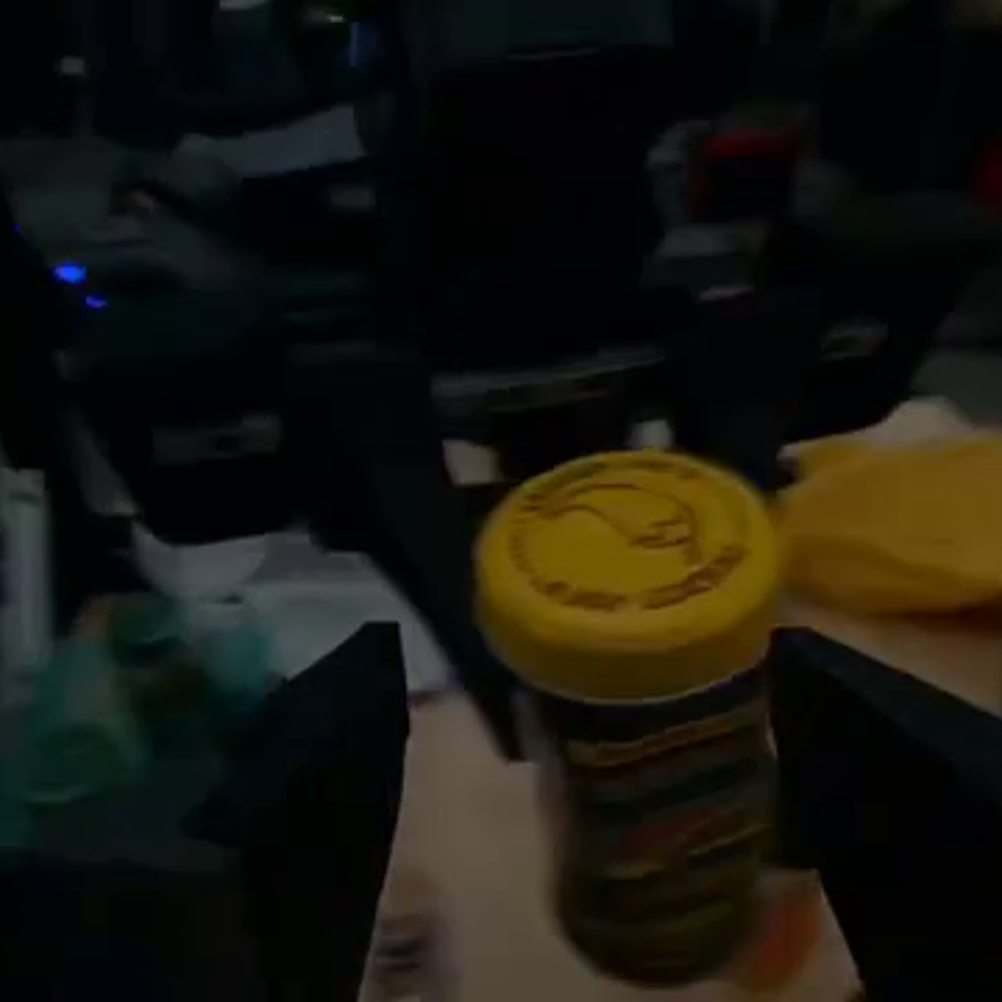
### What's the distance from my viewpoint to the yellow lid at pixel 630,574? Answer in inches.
The camera sees the yellow lid at pixel 630,574 at a depth of 5.1 in.

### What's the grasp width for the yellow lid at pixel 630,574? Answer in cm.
The yellow lid at pixel 630,574 measures 4.3 cm across.

